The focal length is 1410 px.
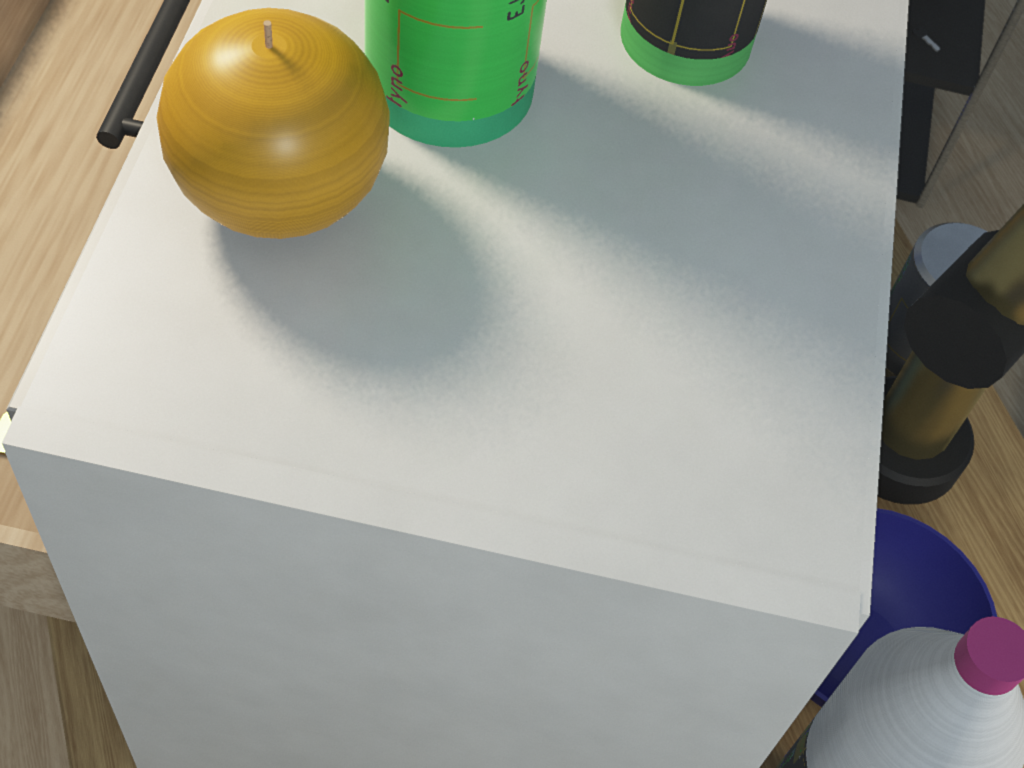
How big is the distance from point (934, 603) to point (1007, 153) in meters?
1.580

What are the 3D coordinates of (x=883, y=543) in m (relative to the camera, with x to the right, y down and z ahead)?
(0.250, 0.107, 0.952)

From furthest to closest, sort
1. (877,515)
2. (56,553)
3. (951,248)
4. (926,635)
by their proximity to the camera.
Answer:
(951,248)
(877,515)
(926,635)
(56,553)

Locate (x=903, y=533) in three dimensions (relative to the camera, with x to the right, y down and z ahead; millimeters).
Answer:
(261, 100, 943)

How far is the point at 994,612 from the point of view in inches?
35.53

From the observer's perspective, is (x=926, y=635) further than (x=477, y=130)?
Yes

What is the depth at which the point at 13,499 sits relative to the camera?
69.4 centimetres

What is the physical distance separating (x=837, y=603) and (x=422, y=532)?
13.9 centimetres

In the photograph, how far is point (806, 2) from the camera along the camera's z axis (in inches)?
24.74

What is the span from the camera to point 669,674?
519mm

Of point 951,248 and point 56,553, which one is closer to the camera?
point 56,553

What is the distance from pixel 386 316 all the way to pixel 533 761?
22.8 centimetres

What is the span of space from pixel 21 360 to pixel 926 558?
585 millimetres

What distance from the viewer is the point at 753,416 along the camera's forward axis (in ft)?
1.658

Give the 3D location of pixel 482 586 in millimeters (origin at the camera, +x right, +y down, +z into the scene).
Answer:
(-10, 70, 489)

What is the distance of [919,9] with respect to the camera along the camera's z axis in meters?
2.123

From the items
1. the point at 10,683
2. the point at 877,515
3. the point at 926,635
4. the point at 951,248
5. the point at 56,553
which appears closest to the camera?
the point at 56,553

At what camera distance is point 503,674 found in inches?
21.66

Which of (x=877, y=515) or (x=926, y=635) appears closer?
(x=926, y=635)

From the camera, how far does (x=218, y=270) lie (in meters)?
0.520

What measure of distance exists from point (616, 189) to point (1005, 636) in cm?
26.0

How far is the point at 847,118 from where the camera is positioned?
0.591 meters

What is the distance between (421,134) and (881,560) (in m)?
0.536
